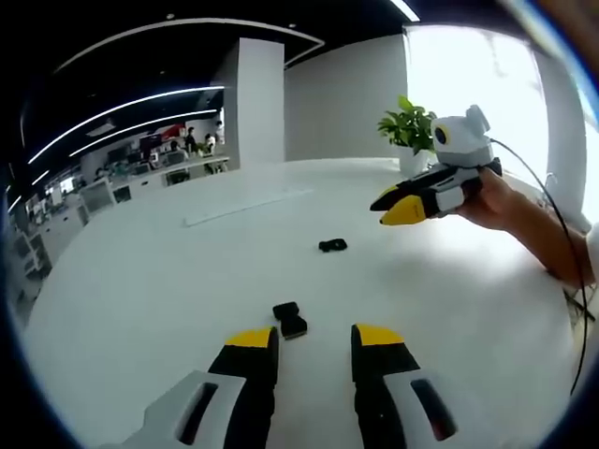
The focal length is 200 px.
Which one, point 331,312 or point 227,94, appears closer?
point 331,312

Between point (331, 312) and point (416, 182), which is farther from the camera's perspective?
point (416, 182)

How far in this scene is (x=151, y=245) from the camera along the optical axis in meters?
0.248

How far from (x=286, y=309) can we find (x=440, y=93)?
8.295 feet

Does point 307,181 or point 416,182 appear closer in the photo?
point 416,182

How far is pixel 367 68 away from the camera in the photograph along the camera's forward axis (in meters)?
1.719

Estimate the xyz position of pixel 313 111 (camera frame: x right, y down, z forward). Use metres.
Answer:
(0.089, -1.785, 2.534)

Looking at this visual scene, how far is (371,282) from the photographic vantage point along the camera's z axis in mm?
182

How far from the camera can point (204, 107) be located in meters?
3.948

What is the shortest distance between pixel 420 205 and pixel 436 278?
0.269 feet

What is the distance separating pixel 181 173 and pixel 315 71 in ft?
10.149

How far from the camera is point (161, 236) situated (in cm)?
27.5

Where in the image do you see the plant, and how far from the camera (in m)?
[408, 124], 0.662 m

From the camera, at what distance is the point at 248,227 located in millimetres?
294

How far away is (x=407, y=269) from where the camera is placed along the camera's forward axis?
0.196 meters

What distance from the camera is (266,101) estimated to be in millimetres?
2012

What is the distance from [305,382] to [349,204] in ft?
1.087

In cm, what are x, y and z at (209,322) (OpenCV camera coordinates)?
(-8.2, 7.5, 13.9)
